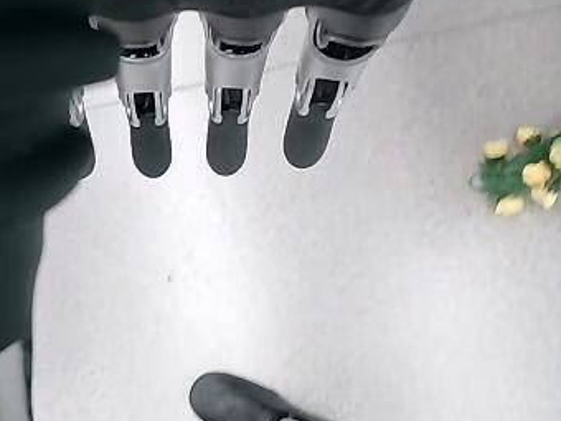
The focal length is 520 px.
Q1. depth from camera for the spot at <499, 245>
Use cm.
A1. 61.9 cm

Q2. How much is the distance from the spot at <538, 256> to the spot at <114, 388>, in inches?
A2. 18.8 in

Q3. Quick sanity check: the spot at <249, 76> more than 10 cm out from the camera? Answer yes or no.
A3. yes

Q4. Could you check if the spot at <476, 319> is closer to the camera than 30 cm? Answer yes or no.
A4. no

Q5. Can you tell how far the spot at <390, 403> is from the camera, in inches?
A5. 22.7 in

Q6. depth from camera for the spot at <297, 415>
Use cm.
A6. 56.8 cm

